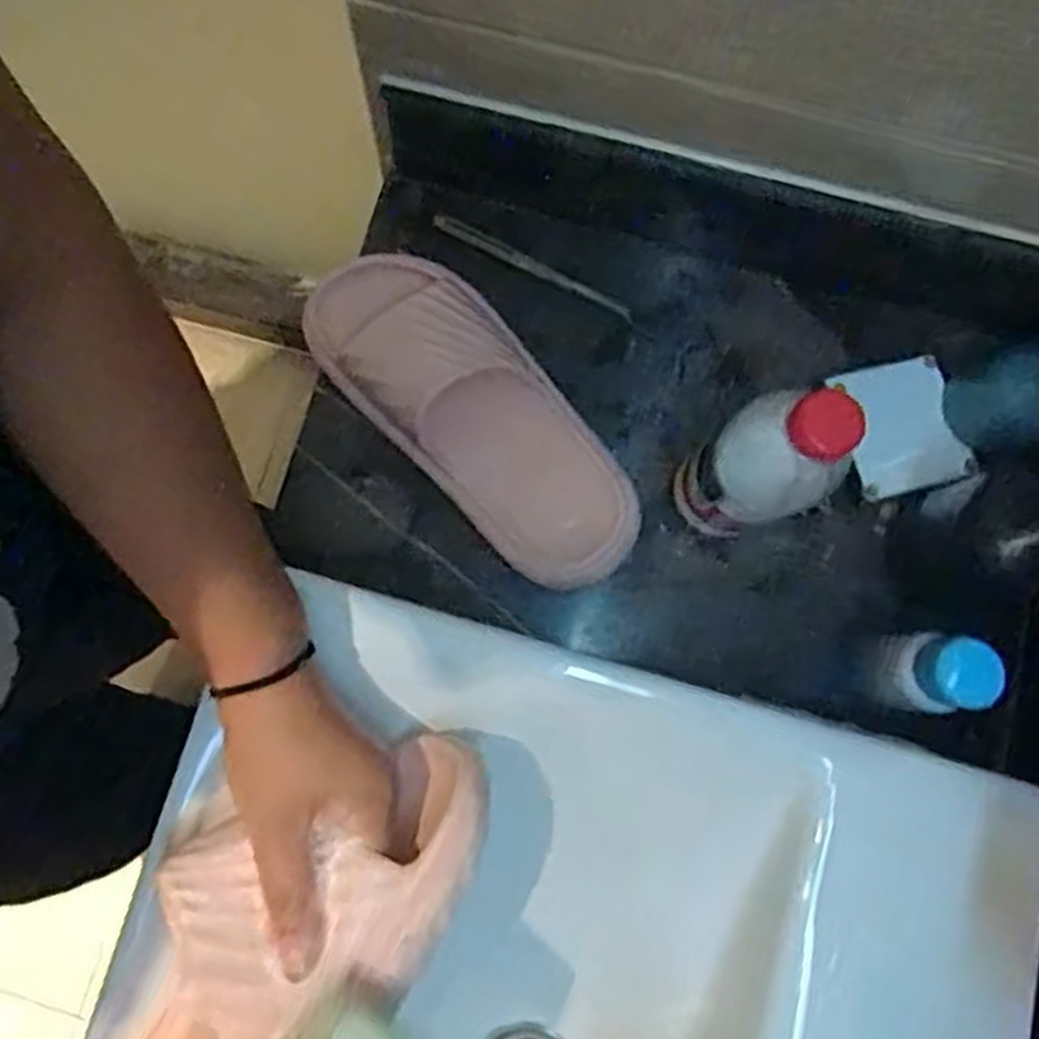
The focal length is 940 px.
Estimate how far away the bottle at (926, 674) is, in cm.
53.3
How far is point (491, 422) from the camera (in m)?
0.580
